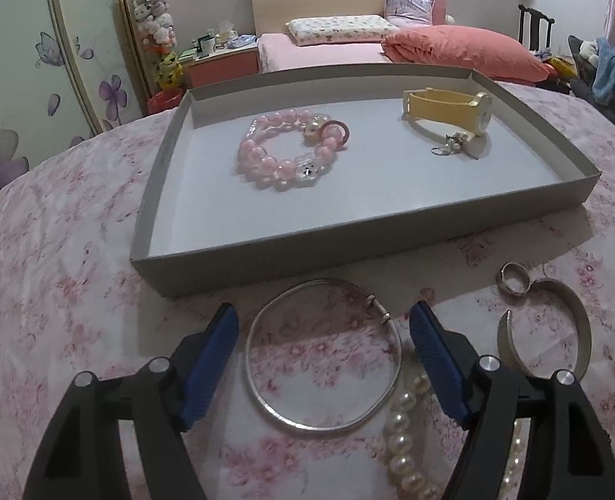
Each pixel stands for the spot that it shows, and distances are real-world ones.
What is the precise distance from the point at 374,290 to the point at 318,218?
0.055 meters

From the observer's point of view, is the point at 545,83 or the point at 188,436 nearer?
the point at 188,436

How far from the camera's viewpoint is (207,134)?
0.238m

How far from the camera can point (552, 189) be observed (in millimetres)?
129

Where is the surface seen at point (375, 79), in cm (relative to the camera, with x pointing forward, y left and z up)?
(25.7, -6.9, 17.7)

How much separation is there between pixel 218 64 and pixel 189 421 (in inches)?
74.08

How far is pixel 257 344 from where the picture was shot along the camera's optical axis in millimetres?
127

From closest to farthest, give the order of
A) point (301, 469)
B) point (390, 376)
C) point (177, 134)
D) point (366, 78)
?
1. point (301, 469)
2. point (390, 376)
3. point (177, 134)
4. point (366, 78)

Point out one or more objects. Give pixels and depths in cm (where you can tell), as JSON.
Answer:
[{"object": "thin silver bangle", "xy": [316, 425]}, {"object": "grey tray", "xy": [279, 253], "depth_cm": 12.5}, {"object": "pink bead bracelet", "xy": [279, 158]}, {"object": "yellow watch", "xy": [448, 108], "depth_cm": 19.9}, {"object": "pearl strand", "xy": [401, 435]}, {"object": "wide silver cuff", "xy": [579, 332]}]

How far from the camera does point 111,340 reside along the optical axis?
0.128m

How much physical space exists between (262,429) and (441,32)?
4.582 ft

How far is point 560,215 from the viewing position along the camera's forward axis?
0.509 ft

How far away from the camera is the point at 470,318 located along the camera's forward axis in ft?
0.404

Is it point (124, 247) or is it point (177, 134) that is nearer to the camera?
point (124, 247)

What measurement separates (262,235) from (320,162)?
0.068m

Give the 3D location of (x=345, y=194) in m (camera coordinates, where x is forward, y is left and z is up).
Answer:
(0.178, -0.024, 0.035)

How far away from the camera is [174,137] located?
196mm

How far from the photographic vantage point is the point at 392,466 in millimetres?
86
